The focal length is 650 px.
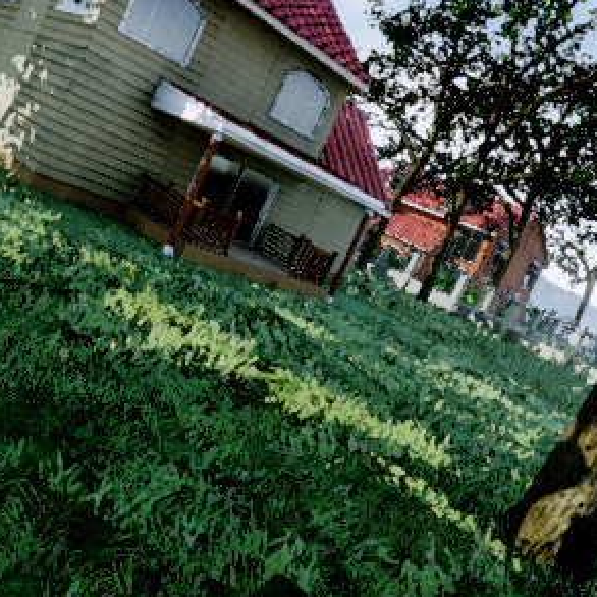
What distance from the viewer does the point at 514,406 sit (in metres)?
14.8

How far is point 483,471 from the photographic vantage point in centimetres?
846

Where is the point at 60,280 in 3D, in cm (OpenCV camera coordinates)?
(-286, -24, 770)

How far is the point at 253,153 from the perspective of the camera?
1663 centimetres

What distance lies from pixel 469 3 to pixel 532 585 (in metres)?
10.1

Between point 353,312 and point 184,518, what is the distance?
1495 cm

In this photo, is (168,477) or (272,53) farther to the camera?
(272,53)

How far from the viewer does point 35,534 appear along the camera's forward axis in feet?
11.1

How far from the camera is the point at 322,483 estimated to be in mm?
5720

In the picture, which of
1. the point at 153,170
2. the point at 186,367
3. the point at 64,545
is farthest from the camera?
the point at 153,170

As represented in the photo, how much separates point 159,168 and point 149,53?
112 inches

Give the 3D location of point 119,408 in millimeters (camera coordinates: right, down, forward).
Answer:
(-1440, 857, 5222)

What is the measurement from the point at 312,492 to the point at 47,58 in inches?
541

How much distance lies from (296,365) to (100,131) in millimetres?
9346

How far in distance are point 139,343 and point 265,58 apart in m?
12.2

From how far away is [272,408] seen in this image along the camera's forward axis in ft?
23.1

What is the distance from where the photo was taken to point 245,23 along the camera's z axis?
16.4 m

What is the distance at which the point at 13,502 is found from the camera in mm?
3376

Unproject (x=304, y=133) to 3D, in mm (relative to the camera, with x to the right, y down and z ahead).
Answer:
(143, -4986, 19188)

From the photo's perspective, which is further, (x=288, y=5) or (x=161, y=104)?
(x=288, y=5)

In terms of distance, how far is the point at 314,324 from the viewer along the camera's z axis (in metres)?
13.2

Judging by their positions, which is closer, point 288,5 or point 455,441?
point 455,441

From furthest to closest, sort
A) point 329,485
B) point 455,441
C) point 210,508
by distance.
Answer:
point 455,441 → point 329,485 → point 210,508
